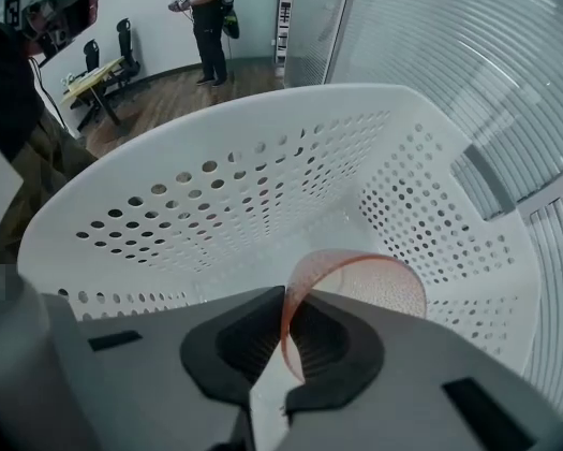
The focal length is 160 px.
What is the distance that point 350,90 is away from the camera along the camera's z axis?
9.2 centimetres

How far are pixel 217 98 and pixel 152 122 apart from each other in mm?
777

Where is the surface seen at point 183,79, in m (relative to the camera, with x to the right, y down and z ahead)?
(-1.478, -2.076, 1.637)

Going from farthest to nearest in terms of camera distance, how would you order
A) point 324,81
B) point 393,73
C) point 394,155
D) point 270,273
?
point 324,81, point 393,73, point 270,273, point 394,155

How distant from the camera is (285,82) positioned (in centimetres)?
149.7

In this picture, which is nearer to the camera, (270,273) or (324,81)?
(270,273)

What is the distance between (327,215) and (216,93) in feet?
7.000

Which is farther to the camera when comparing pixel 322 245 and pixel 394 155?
pixel 322 245

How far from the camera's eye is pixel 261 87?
158.2 cm

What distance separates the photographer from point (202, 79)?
158.2 centimetres

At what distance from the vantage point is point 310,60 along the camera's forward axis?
0.871m

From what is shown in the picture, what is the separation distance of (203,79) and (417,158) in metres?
2.638

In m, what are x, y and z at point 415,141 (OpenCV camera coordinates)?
(0.161, -0.098, 0.142)

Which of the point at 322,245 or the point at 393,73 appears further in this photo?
the point at 393,73

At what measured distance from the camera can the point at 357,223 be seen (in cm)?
29.6

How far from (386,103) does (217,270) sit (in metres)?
0.307

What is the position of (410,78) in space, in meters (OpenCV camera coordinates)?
(0.445, -0.500, 0.330)

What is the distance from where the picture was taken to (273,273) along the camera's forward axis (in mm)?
259

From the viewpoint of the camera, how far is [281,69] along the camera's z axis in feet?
5.911

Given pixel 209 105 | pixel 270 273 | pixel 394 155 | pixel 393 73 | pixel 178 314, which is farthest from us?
pixel 209 105

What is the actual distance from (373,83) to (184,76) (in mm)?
2759

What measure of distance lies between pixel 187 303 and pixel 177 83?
2903 mm

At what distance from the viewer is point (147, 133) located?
0.193 feet
